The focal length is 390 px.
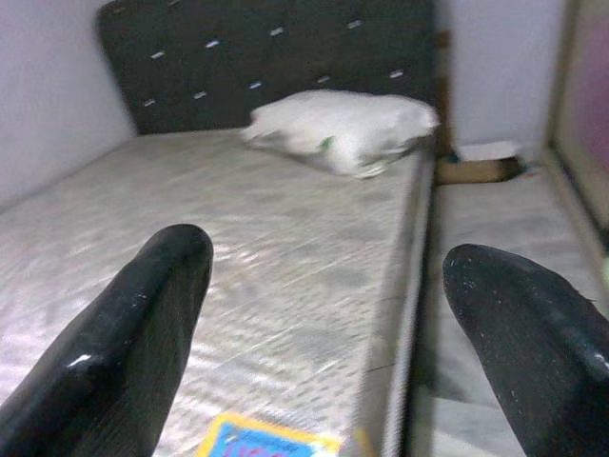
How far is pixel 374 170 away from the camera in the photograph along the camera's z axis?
1.05 metres

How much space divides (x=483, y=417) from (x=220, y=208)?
0.80 meters

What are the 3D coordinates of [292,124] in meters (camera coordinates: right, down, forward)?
(-0.041, -0.325, 1.200)

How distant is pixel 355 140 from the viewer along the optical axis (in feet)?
3.41

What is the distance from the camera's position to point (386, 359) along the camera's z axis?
22.54 inches

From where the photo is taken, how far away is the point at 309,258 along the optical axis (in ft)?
2.55

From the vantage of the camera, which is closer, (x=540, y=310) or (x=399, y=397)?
(x=540, y=310)

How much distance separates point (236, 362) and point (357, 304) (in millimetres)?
215

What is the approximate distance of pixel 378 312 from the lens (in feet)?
2.04

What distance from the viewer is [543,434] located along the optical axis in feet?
0.22

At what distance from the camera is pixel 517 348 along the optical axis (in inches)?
2.90

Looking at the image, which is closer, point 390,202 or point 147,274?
point 147,274

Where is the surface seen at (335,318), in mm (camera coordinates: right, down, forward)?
(48, 145, 628)

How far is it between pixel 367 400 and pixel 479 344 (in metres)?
0.47

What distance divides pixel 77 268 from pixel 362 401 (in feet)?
2.41

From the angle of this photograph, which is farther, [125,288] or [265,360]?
[265,360]

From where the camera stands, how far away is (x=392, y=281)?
687mm
